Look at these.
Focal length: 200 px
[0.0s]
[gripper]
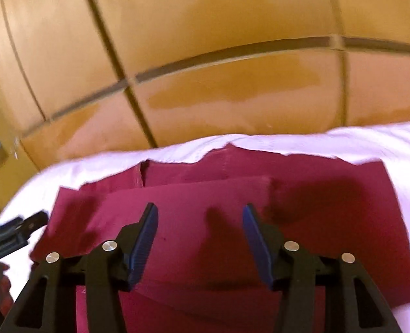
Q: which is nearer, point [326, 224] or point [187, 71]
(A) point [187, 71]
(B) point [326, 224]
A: B
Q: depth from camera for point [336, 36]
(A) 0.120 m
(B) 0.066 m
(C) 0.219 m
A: C
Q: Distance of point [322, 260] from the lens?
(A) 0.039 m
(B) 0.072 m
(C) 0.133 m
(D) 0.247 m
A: B
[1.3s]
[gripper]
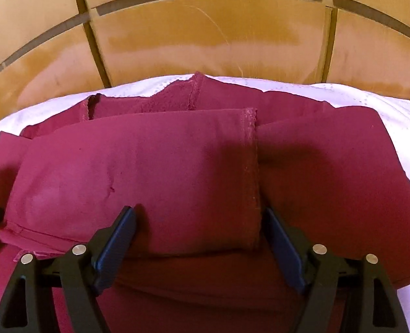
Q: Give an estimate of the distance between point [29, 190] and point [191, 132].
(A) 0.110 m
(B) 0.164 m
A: B
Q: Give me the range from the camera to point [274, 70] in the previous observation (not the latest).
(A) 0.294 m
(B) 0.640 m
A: A
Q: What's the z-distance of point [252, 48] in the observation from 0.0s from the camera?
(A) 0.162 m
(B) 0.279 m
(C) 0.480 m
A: B
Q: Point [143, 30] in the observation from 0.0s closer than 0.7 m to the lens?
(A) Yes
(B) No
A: A
